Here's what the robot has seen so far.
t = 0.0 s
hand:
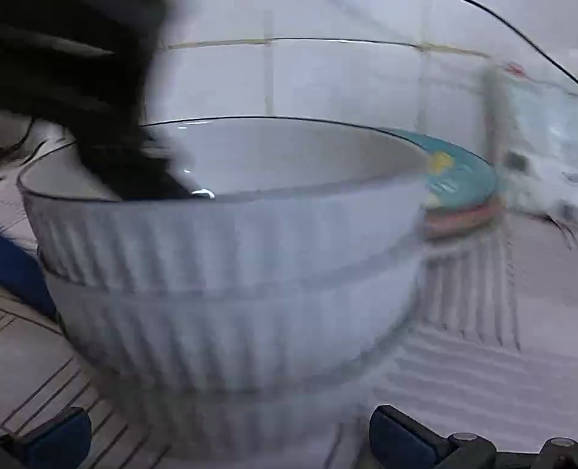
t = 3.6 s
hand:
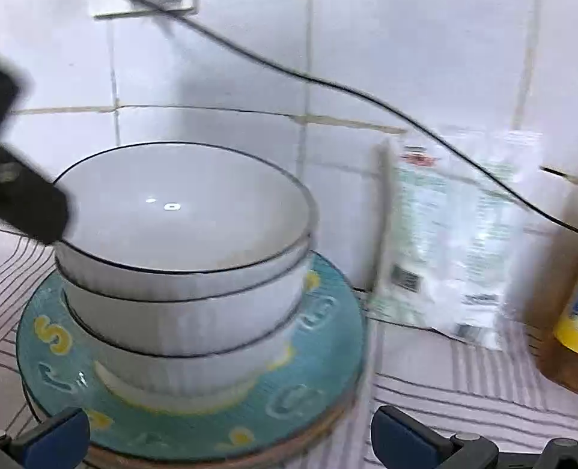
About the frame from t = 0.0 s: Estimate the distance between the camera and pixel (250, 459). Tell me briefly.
Looks like 15.3 centimeters.
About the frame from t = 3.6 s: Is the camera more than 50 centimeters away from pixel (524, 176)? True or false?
false
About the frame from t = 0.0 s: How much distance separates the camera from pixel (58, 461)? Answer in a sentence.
The camera is 9.4 centimeters from pixel (58, 461).
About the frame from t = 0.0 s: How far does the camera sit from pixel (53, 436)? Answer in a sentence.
It's about 9.4 centimeters away.
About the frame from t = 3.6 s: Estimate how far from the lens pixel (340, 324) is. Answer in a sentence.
That's 26.6 centimeters.
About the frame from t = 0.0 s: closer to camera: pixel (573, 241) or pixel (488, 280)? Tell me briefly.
Pixel (488, 280), by the look of it.
